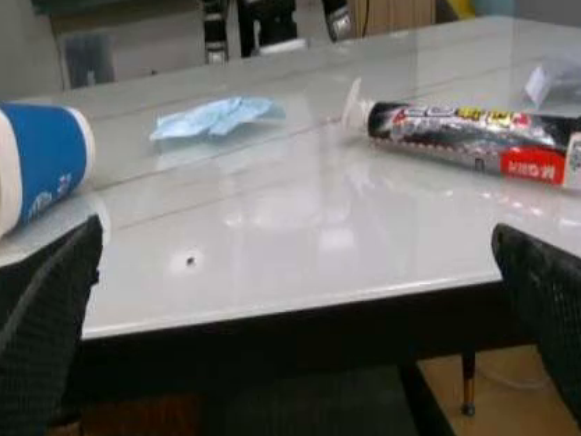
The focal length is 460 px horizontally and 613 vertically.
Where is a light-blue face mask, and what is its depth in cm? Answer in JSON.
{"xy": [216, 117], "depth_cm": 50.7}
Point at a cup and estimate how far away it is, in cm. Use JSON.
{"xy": [3, 159], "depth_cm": 33.1}
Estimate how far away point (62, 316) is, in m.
0.095
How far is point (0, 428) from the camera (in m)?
0.074
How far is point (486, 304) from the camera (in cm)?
23.9
